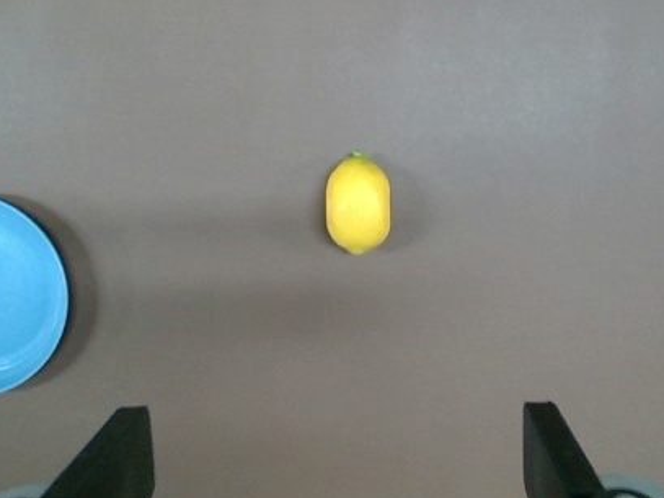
(1) Question for the scene: gripper goes 0.6 m ahead in its facing direction — is the lemon still beyond it? Write 1 for yes and 0 for no.
Solution: 0
(2) What's the vertical misalignment between the gripper heading and the lemon, seen in the wrist cam, in m? Leave out the unit. Use signs: + is up.
Solution: +0.012
